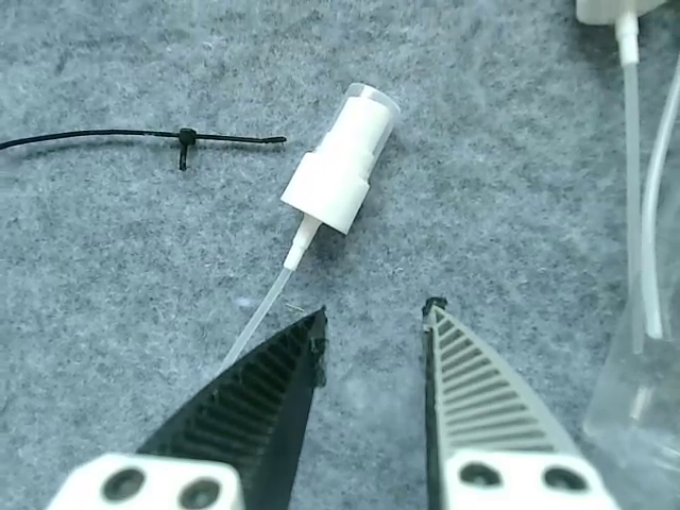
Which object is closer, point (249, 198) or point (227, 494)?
point (227, 494)

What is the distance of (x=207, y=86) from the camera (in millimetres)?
168

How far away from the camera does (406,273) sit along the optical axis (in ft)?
0.505

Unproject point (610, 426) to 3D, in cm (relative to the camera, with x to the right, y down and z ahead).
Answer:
(8.0, 5.0, 14.2)

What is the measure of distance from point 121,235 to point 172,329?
0.039 meters

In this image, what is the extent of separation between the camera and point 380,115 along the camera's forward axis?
0.469ft

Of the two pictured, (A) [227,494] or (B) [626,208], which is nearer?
(A) [227,494]

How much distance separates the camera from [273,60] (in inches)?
6.41

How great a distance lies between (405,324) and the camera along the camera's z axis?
0.154 metres

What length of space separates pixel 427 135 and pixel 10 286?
16.6 cm

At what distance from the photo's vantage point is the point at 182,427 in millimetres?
90

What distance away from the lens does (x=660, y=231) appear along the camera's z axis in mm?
140

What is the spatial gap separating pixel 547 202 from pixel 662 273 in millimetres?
38

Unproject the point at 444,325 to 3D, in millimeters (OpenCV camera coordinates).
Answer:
(26, 18, 120)

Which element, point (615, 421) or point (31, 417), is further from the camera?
point (31, 417)

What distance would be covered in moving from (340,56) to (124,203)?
0.092 m

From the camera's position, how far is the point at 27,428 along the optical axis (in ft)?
0.600

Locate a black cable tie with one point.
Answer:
(182, 136)
